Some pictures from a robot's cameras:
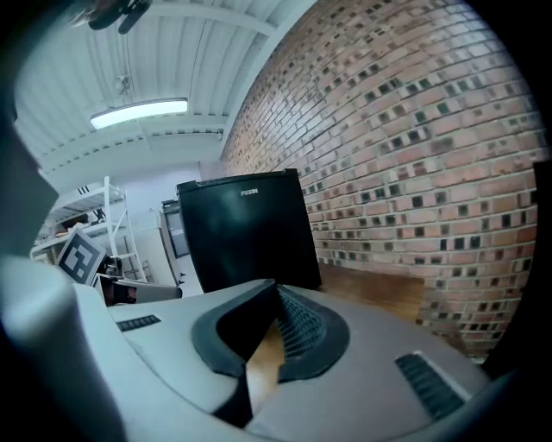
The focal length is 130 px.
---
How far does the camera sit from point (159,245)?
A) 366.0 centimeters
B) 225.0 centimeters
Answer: B
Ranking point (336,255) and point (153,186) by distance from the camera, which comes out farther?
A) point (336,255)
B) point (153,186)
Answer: B
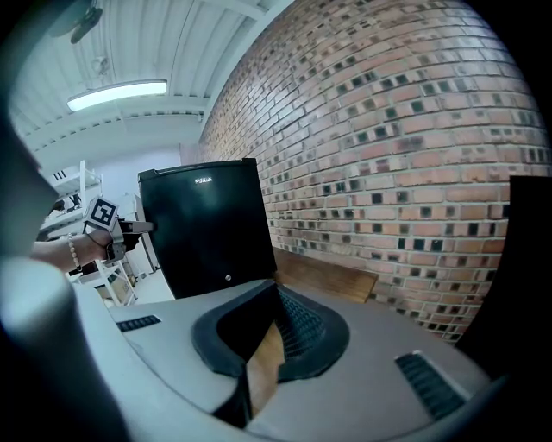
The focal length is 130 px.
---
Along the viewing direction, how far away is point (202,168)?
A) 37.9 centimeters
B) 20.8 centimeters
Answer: A
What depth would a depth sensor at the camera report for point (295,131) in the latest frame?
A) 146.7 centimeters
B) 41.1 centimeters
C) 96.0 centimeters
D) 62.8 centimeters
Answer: D
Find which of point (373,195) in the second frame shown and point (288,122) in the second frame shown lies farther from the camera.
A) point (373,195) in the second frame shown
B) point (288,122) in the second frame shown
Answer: B
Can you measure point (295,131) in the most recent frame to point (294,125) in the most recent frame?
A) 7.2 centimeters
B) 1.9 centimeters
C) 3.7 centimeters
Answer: C
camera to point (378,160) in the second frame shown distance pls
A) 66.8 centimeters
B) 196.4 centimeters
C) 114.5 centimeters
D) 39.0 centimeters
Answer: D
